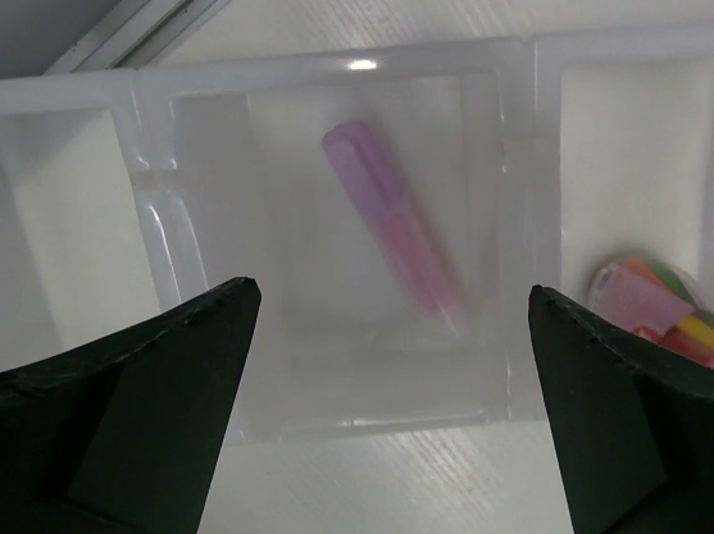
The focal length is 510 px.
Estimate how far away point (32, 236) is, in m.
0.244
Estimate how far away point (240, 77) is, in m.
0.155
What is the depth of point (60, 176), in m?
0.237
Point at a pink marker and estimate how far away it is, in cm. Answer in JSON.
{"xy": [360, 161], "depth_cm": 23.5}
